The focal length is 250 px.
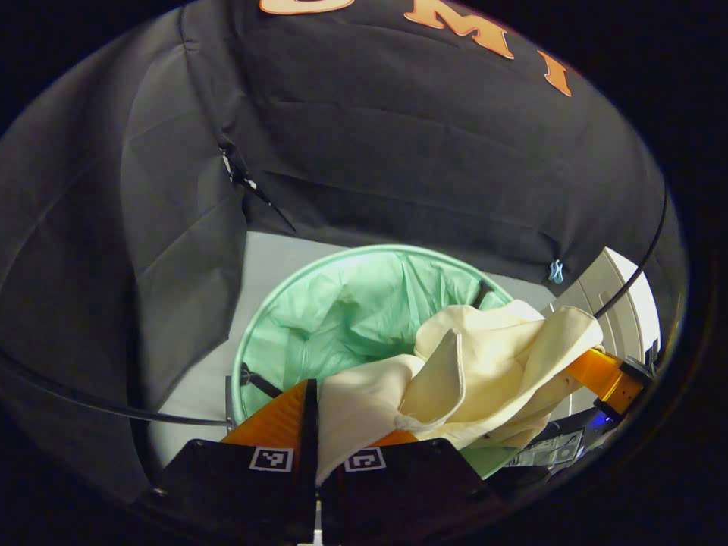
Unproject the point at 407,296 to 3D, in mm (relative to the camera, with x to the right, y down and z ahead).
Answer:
(78, 45, 421)

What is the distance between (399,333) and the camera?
18.15 inches

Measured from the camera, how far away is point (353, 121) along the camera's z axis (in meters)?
0.659

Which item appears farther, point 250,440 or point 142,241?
point 142,241

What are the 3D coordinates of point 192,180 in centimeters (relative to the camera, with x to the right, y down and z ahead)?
(-53.2, -35.0, 58.0)

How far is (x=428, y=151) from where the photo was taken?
736mm

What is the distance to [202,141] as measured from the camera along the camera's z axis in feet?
1.887

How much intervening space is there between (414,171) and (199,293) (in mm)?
881

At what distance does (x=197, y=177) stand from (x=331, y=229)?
0.605m

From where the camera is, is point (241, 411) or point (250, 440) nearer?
point (250, 440)

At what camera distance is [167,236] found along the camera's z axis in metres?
0.522

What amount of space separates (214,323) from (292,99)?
89.2 centimetres

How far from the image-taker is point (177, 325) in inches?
21.32

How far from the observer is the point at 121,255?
0.375 metres

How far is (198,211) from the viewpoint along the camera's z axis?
24.52 inches

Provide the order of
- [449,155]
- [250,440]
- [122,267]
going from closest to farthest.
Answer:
[250,440], [122,267], [449,155]

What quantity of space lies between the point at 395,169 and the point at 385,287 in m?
0.609
